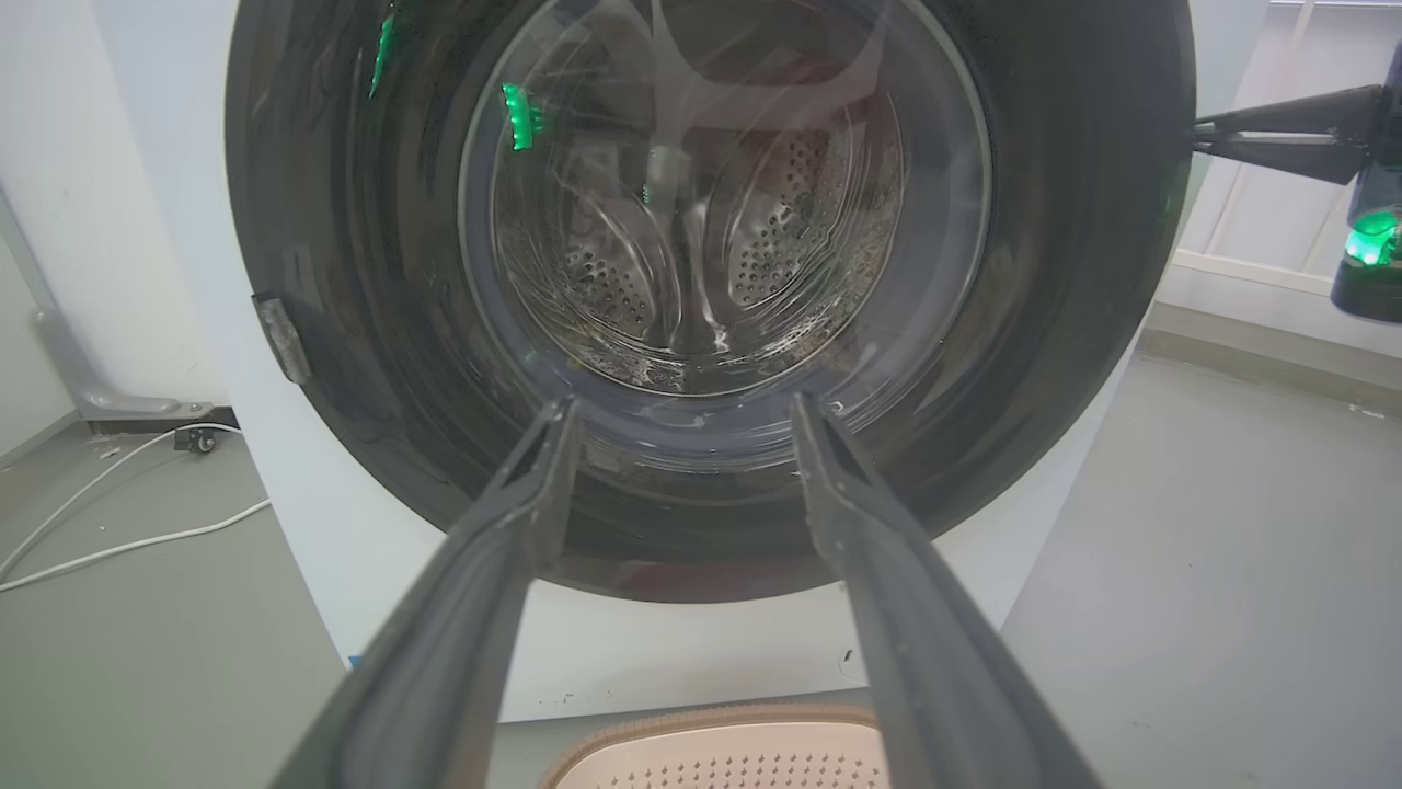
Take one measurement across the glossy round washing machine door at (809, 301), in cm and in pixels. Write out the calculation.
Physical size: about 49.8 cm
Edges: (255, 301), (1149, 301)
Size in the image = 1149 - 255 = 894 px
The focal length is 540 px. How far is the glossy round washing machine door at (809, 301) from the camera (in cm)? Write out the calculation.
Distance from the camera = focal length * physical size / size in the image = 540 * 49.8 / 894 = 30.1 cm
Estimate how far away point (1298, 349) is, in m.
1.33
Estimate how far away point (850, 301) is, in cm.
39.6
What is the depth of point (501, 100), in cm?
28.0
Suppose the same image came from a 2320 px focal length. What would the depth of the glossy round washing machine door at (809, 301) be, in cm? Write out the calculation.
Distance from the camera = focal length * physical size / size in the image = 2320 * 49.8 / 894 = 129.2 cm
